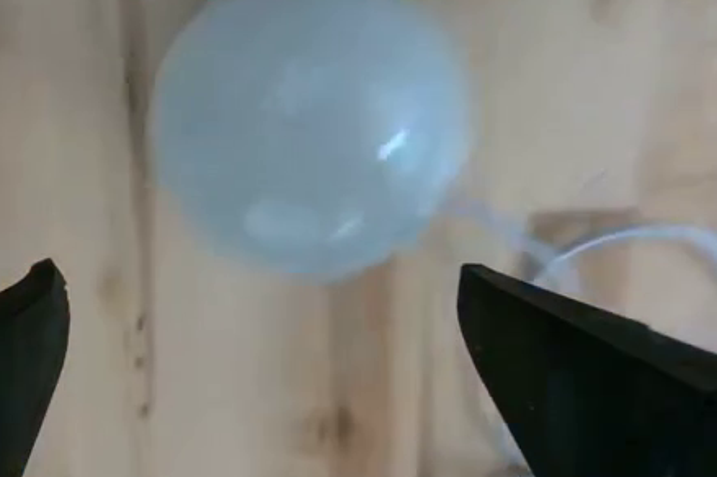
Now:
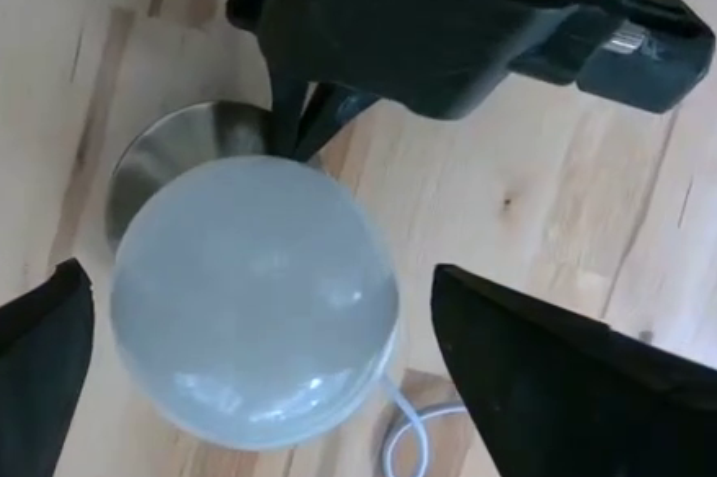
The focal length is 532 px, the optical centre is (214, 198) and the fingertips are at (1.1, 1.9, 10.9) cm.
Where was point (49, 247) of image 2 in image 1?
[128, 193]
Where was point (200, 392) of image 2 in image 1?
[265, 231]
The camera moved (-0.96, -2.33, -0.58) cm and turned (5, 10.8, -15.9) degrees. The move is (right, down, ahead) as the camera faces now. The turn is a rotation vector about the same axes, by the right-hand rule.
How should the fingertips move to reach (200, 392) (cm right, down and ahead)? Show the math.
Match in image 1: (265, 231)
Lens distortion: small
Corrected for the turn = (265, 231) rotated by (-5, -10.8, 15.9) degrees = (148, 277)
Shift in y = 277 - 392 = -115 px
Pixels from centre = 277 - 198 = 79 px
Depth = (focal length * move down - pixels from centre * move ahead) / shift = (532 * (-2.33) - 79 * (-0.58)) / (-115) = (-1239.56 - (-45.82)) / (-115) = -1193.74 / (-115) = 10.4 cm
Right of the camera = (x - centre x) * depth / focal length = (200 - 214) * 10.4 / 532 = -0.3 cm
Down from the camera = (y - centre y) * depth / focal length = (392 - 198) * 10.4 / 532 = 3.8 cm
From the fingertips = (right, down, depth) - fingertips = (-0.3, 3.8, 10.4) - (1.1, 1.9, 10.9) = (-1.4, 1.9, -0.5) cm
Would closing now pinch that exact spot? maybe
